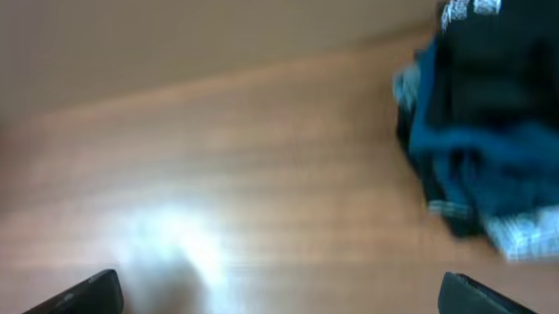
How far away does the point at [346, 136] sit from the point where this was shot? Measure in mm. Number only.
521

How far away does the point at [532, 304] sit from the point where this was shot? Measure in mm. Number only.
341

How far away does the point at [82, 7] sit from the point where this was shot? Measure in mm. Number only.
552

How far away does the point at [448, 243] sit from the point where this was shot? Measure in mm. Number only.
397

